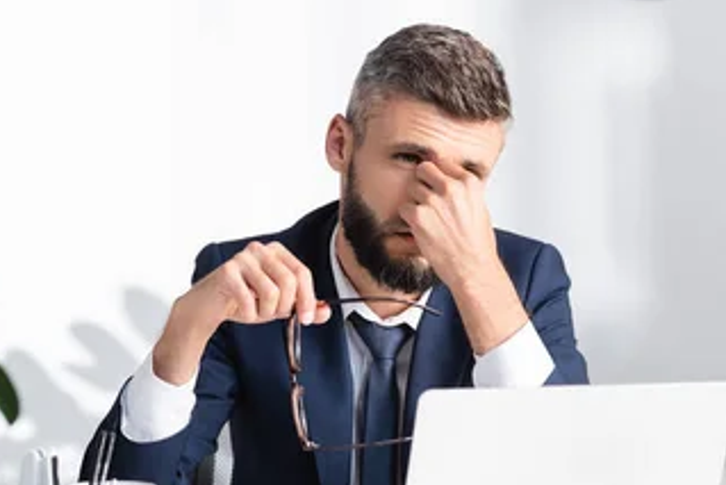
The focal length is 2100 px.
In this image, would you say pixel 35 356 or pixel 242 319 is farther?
pixel 35 356

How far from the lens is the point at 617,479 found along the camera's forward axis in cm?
189

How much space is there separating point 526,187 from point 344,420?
2.44 metres

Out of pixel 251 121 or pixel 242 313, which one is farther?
pixel 251 121

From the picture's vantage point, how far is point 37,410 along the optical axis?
4413 mm

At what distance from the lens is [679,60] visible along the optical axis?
484 cm

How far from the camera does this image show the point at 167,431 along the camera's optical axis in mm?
2247

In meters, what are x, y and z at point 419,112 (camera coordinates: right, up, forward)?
(0.06, 0.15, 2.38)

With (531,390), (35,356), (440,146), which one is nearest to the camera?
(531,390)

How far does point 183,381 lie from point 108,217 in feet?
7.37

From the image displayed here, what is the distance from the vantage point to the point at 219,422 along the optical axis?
7.98 ft

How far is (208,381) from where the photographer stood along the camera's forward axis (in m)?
2.42

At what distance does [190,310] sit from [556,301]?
57 cm

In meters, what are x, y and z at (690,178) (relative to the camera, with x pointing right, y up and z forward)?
(0.76, 0.15, 4.84)

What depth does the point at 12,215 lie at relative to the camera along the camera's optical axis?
171 inches

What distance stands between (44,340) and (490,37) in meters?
1.22

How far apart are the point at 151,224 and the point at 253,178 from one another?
0.25 m

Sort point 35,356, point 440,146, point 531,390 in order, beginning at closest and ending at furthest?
1. point 531,390
2. point 440,146
3. point 35,356

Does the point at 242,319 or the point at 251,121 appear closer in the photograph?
the point at 242,319

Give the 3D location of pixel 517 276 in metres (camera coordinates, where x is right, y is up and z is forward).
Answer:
(0.19, -0.04, 2.52)

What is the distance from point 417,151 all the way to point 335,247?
8.0 inches

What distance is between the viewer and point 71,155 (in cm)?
440

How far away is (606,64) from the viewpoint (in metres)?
4.81
